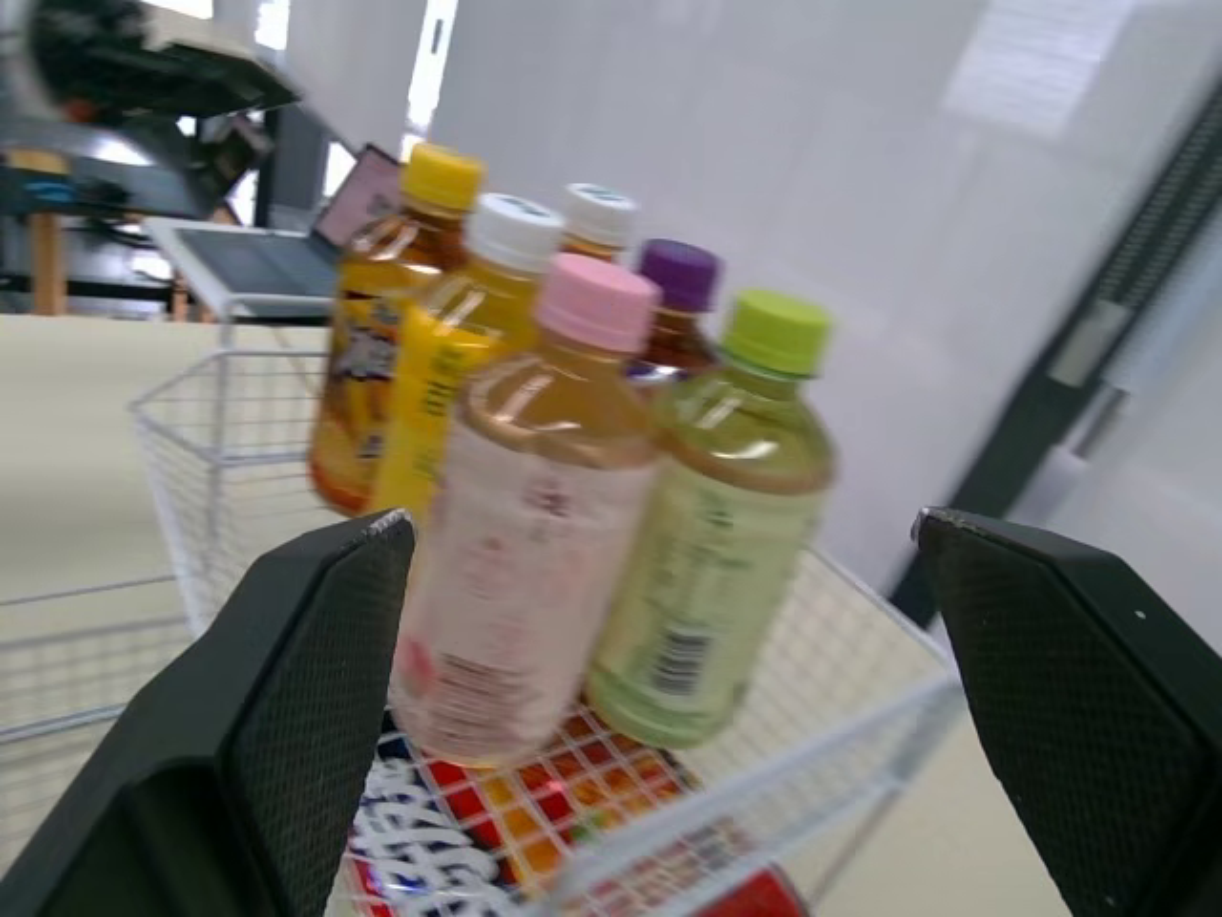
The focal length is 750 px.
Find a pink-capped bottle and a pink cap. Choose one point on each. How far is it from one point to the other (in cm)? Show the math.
Pink-capped bottle: at (548, 467), depth ≈ 20.3 cm
Pink cap: at (596, 304), depth ≈ 20.1 cm
Difference in the image plane ≈ 4.6 cm
Depth difference = 20.3 − 20.1 = 0.2 cm
Total distance = √(difference in the image plane² + depth difference²) = √(4.6² + 0.2²) = 4.6 cm
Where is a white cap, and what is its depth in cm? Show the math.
Position in the image: (510, 230)
Opposite edges: (470, 218), (557, 247)
Size in pixels = √((557 − 470)² + (247 − 218)²) = 92 px
Actual size ≈ 3.2 cm
Distance from the camera = focal length × actual size / size in pixels = 750 × 3.2 / 92 = 26.1 cm
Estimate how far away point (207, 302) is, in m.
1.049
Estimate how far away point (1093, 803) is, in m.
0.069
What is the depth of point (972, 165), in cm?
72.3
